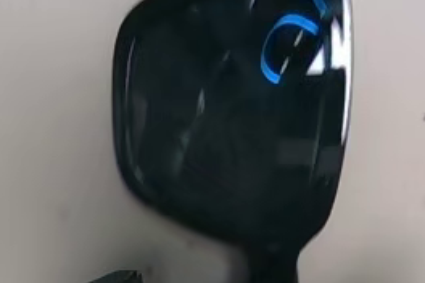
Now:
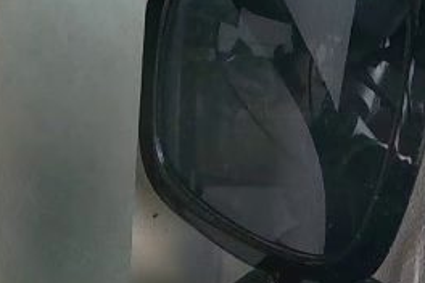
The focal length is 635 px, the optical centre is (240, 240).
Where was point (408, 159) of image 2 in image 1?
moved
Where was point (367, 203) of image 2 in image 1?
moved
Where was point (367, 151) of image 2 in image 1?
moved
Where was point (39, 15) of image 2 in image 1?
out of view
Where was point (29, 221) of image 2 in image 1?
out of view
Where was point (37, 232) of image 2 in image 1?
out of view
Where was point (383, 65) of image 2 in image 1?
moved
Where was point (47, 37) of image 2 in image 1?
out of view
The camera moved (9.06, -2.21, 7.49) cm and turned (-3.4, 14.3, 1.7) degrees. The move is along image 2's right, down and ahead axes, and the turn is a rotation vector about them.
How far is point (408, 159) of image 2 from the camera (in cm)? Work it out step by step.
Match in image 1: it moved, so can't triangulate
Depth by eye ~ 10.6 cm
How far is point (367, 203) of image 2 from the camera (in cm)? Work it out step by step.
Match in image 1: it moved, so can't triangulate
Depth by eye ~ 11.1 cm
